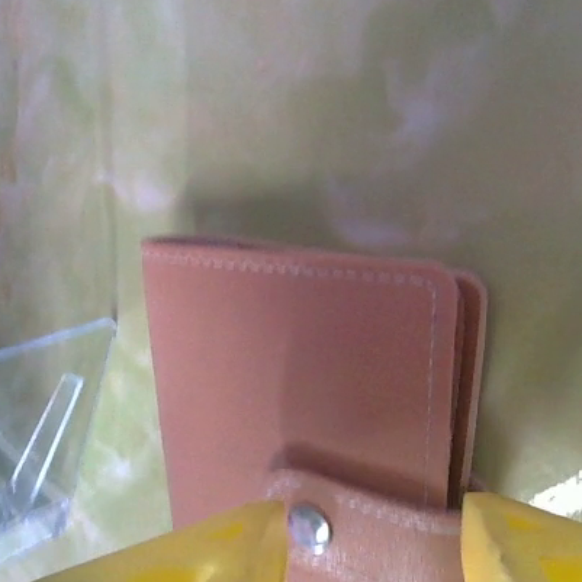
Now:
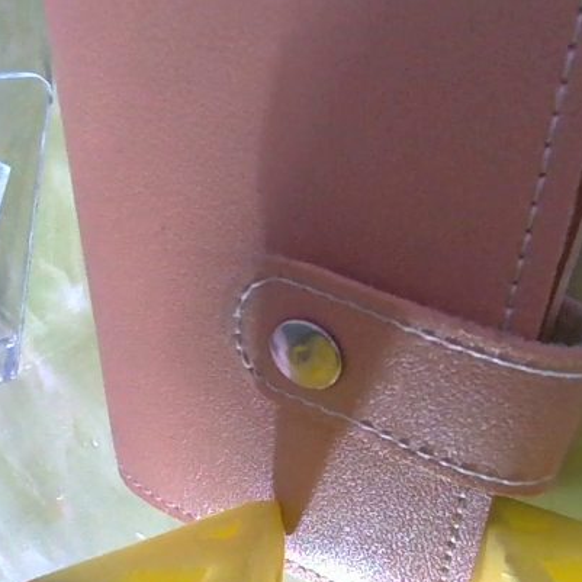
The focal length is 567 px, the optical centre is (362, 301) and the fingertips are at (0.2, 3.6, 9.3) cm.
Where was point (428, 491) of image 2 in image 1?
out of view
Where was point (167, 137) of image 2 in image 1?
[220, 395]
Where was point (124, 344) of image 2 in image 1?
[187, 516]
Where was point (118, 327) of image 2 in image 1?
[184, 505]
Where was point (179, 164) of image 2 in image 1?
[227, 410]
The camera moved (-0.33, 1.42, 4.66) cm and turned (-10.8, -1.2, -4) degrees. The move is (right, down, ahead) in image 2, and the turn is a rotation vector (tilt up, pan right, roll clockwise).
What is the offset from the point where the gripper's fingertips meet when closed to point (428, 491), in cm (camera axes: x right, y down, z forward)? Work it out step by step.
Match in image 1: out of view, so can't triangulate
Depth ≈ 7.4 cm
Right of the camera = (x − centre x) × depth ÷ focal length = (428 − 362) × 7.4 ÷ 567 = 0.9 cm
Down from the camera = (y − centre y) × depth ÷ focal length = (491 − 301) × 7.4 ÷ 567 = 2.5 cm
Offset = (right, down, depth) − fingertips = (0.9, 2.5, 7.4) − (0.2, 3.6, 9.3) = (0.7, -1.1, -1.9) cm
If I closed now, would that point be between the fingertips? no
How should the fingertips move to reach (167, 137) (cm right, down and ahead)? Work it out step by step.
Match in image 1: (220, 395)
Lens distortion: small
With the camera's turn undone = (220, 395) rotated by (10.8, 1.2, 4) degrees = (232, 278)
Shift in y = 278 − 137 = 141 px
Pixels from centre = 278 − 301 = -23 px
Depth = (focal length × move down − pixels from centre × move ahead) ÷ shift = (567 × 1.42 − (-23) × 4.66) ÷ 141 = (805.14 − (-107.18)) ÷ 141 = 912.32 ÷ 141 = 6.5 cm
Right of the camera = (x − centre x) × depth ÷ focal length = (167 − 362) × 6.5 ÷ 567 = -2.2 cm
Down from the camera = (y − centre y) × depth ÷ focal length = (137 − 301) × 6.5 ÷ 567 = -1.9 cm
Offset = (right, down, depth) − fingertips = (-2.2, -1.9, 6.5) − (0.2, 3.6, 9.3) = (-2.4, -5.5, -2.8) cm
If I closed now, would that point be between the fingertips? no
